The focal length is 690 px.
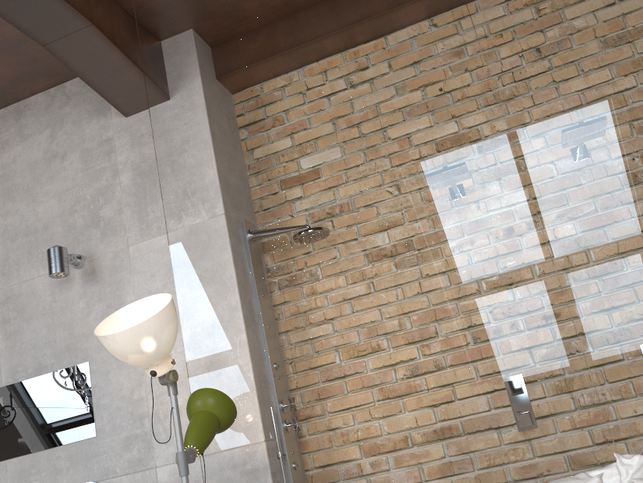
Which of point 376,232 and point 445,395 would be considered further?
point 376,232

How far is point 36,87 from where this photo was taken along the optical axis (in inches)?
160

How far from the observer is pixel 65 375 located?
359cm

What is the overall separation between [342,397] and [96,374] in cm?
164

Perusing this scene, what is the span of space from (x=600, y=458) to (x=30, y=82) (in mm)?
3539

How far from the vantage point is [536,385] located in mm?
2251

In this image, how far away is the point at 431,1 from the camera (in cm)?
270

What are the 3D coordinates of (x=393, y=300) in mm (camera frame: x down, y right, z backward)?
(211, 258, -2470)

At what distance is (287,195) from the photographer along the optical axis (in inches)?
107

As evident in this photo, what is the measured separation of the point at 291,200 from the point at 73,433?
1.78 m

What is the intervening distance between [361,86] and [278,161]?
0.44m

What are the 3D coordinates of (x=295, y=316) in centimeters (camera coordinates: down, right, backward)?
(28, -10, -258)

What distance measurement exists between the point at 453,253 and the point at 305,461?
897 mm

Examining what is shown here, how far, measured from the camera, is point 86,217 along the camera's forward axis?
3795 millimetres

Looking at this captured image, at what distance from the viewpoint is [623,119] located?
235cm

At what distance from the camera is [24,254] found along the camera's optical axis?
3876mm

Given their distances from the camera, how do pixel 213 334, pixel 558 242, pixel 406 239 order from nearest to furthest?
pixel 558 242, pixel 406 239, pixel 213 334

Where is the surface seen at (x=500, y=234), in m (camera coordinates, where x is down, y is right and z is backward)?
(-0.02, 0.62, -2.40)

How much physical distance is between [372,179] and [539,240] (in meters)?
0.65

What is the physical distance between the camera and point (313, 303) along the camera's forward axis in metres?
2.57

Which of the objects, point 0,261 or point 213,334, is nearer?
point 213,334

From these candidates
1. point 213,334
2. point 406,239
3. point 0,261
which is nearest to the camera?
point 406,239

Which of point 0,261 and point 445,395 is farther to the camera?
point 0,261
